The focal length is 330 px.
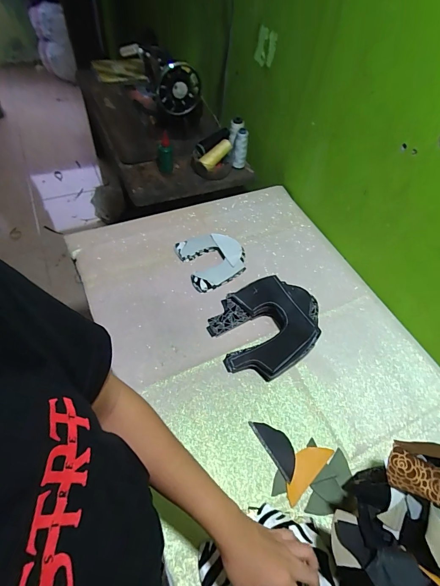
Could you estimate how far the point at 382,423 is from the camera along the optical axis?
59.7 cm

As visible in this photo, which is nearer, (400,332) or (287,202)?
(400,332)

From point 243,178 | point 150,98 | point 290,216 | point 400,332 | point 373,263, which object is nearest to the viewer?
point 400,332

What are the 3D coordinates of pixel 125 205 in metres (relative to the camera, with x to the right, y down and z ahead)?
(-0.494, -0.456, 1.732)

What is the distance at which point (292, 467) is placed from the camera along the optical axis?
54.0 centimetres

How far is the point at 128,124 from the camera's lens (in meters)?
1.067

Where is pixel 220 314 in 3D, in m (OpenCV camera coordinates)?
(0.001, 0.046, 0.698)

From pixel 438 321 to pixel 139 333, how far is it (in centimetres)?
61.1

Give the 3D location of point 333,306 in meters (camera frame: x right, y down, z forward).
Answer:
(0.255, 0.031, 0.743)

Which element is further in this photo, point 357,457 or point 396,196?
point 396,196

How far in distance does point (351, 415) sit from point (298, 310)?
8.35 inches

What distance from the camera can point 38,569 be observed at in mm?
175

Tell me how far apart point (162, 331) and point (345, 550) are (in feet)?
1.474

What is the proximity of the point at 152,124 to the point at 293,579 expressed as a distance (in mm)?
1140

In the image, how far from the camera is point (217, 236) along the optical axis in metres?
0.813

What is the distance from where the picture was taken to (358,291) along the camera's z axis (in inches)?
30.32

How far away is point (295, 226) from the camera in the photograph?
0.894m

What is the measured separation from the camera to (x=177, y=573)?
450 mm

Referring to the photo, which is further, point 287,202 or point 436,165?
point 287,202

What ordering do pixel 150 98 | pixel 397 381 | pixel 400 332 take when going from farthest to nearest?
pixel 150 98 > pixel 400 332 > pixel 397 381

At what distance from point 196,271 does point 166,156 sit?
1.289 feet

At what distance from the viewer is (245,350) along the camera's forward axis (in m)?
0.640

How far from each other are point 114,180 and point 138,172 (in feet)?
3.177
